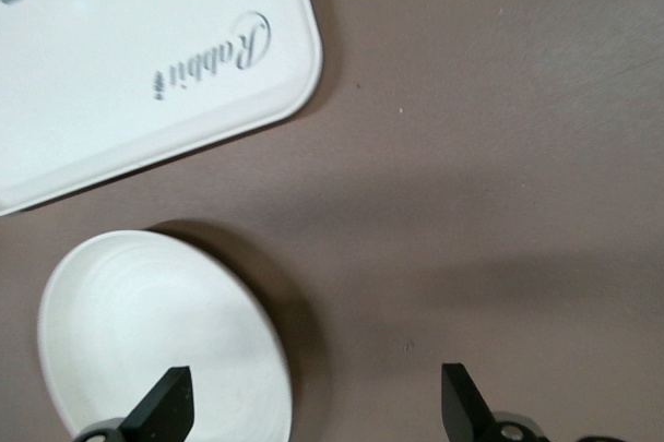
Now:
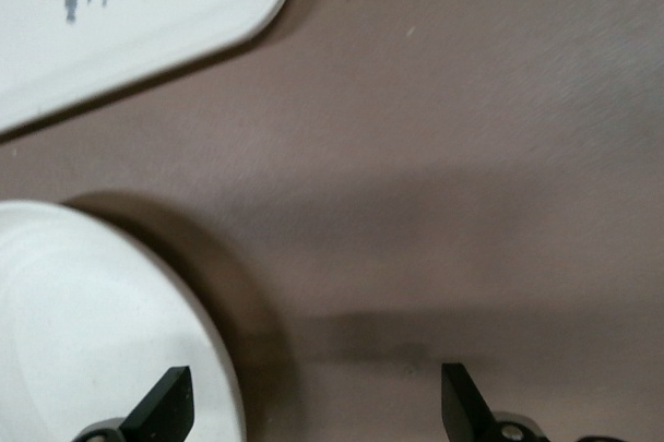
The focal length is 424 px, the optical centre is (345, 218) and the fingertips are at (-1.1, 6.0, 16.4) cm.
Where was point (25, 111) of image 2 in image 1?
[126, 165]
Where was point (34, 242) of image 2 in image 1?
[130, 258]
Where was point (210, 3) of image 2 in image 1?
[260, 89]
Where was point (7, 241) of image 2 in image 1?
[111, 258]
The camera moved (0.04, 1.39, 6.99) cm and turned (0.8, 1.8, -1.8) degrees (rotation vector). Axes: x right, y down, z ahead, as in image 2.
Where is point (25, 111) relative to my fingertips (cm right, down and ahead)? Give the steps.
Match in image 1: (126, 165)
Lens distortion: small
Without the rotation = (126, 165) rotated by (-0.8, -1.8, 1.8) degrees = (111, 163)
Parallax in x = 111 - 25 = 86 px
Pixels from centre = 111 - 345 = -234 px
Depth = (focal length · move right - pixels from centre · move ahead) / parallax = (424 · 0.04 - (-234) · 6.99) / 86 = (16.96 - (-1635.66)) / 86 = 1652.62 / 86 = 19.2 cm
Right of the camera ≈ -14.7 cm
Down from the camera ≈ -4.9 cm
From the fingertips = (right, down, depth) - fingertips = (-14.7, -4.9, 19.2) - (-1.1, 6.0, 16.4) = (-13.6, -10.9, 2.8) cm
Between the fingers? no
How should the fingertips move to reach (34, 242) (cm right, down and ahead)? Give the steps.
Match in image 1: (130, 258)
Lens distortion: small
Without the rotation = (130, 258) rotated by (-0.8, -1.8, 1.8) degrees = (111, 258)
Parallax in x = 111 - 34 = 77 px
Pixels from centre = 111 - 345 = -234 px
Depth = (focal length · move right - pixels from centre · move ahead) / parallax = (424 · 0.04 - (-234) · 6.99) / 77 = (16.96 - (-1635.66)) / 77 = 1652.62 / 77 = 21.5 cm
Right of the camera ≈ -16.0 cm
Down from the camera ≈ 1.2 cm
From the fingertips = (right, down, depth) - fingertips = (-16.0, 1.2, 21.5) - (-1.1, 6.0, 16.4) = (-14.9, -4.8, 5.1) cm
Between the fingers? no
